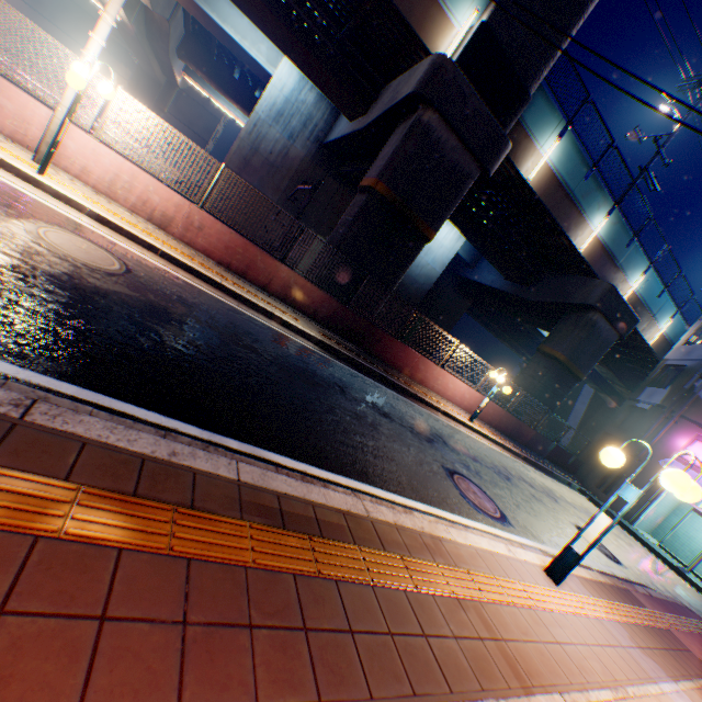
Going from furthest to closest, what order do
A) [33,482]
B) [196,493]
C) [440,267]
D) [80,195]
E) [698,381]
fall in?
[440,267], [698,381], [80,195], [196,493], [33,482]

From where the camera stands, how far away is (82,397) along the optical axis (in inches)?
108

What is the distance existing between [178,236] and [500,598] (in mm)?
9956

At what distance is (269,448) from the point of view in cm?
376

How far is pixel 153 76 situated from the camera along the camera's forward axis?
30.2 m

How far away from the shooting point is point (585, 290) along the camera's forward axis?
61.2ft

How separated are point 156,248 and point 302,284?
4.29m

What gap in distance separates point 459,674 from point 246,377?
3.86 metres

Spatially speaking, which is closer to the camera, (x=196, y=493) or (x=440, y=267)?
(x=196, y=493)

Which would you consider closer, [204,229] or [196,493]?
[196,493]

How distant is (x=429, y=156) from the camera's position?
1216 cm

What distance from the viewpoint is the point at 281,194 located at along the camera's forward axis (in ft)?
65.0

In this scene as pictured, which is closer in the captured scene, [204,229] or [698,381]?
[204,229]

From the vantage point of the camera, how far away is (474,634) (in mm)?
2822

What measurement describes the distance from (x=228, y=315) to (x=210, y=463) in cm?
488

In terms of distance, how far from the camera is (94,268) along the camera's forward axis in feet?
16.5

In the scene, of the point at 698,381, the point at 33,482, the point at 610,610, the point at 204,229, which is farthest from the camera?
the point at 698,381

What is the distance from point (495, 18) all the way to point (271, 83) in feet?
36.4

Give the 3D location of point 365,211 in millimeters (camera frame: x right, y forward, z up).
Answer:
(518, 12289, 4896)

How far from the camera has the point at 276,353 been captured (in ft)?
22.4

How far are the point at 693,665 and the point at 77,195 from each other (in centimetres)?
1340

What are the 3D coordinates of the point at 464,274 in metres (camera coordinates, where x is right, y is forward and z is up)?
(8.63, 26.67, 5.79)

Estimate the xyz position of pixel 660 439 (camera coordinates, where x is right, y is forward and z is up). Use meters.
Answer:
(15.53, 17.59, -4.43)
